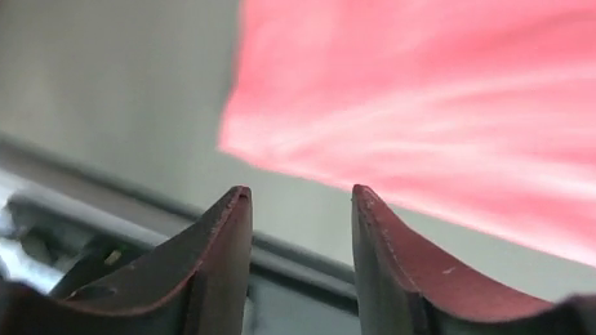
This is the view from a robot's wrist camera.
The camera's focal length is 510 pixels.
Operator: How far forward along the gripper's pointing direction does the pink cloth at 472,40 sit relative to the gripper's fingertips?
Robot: ~76 millimetres.
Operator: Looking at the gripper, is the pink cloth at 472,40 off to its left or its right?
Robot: Right.
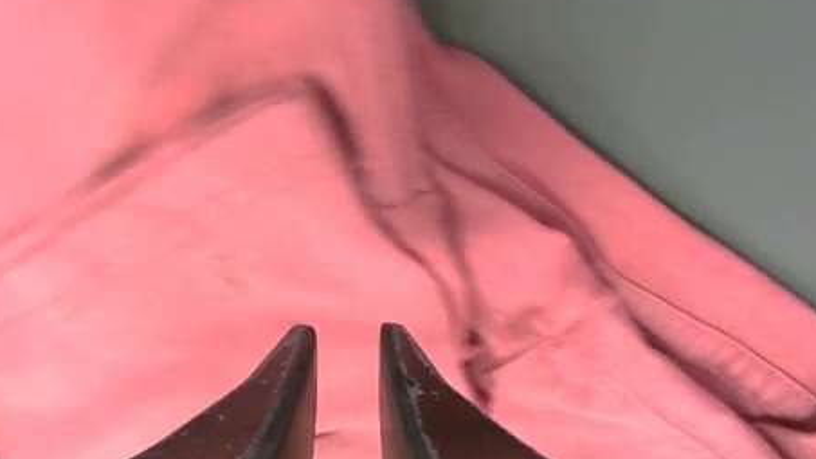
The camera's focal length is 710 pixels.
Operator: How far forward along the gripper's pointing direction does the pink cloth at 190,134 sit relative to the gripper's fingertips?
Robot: ~58 millimetres.
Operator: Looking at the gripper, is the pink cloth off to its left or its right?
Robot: Left.
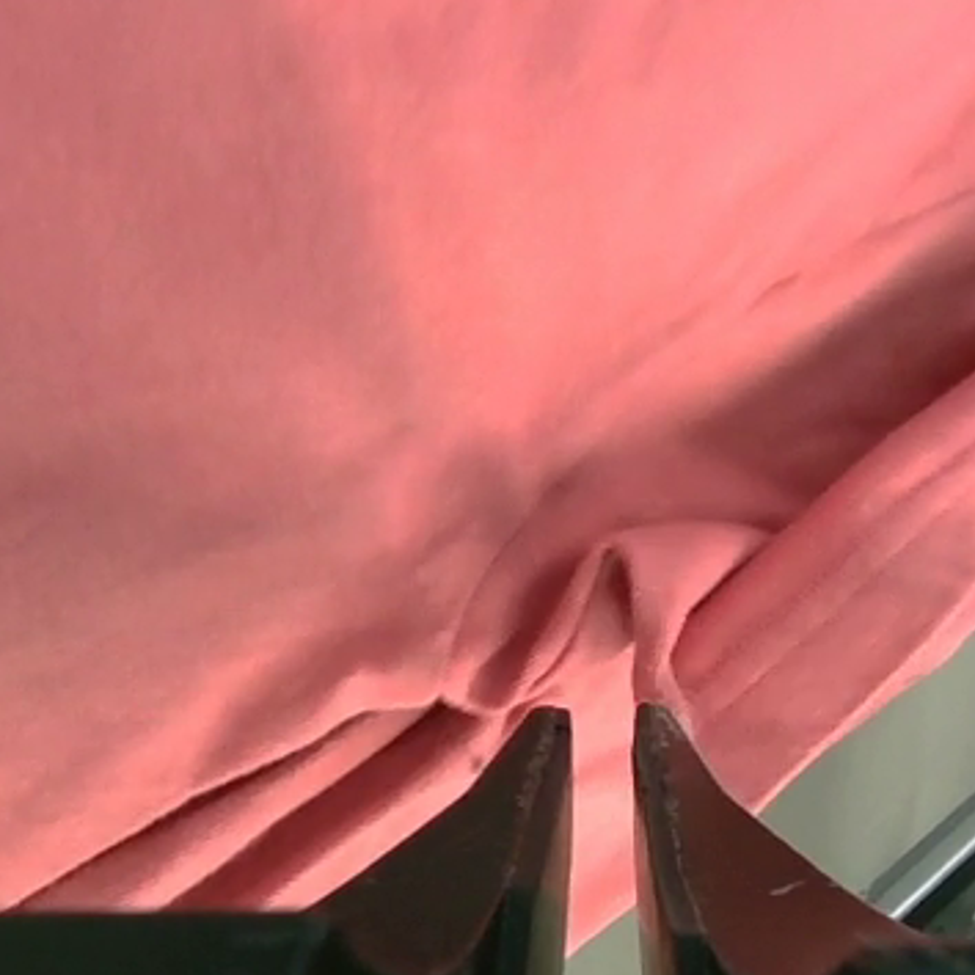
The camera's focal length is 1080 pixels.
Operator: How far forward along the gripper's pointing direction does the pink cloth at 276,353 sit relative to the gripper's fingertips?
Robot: ~24 millimetres.
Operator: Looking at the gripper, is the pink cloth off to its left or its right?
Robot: Left.
